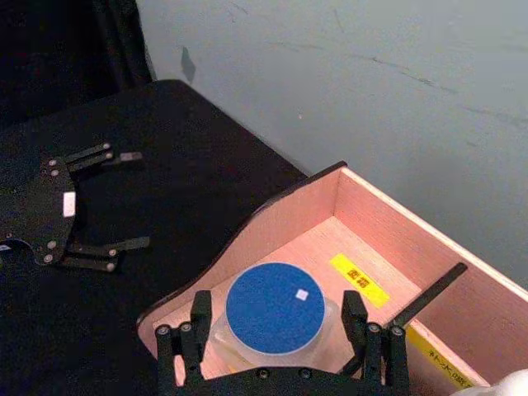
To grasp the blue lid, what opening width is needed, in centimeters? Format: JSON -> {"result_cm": 5.1}
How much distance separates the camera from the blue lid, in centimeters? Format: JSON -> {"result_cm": 17.1}
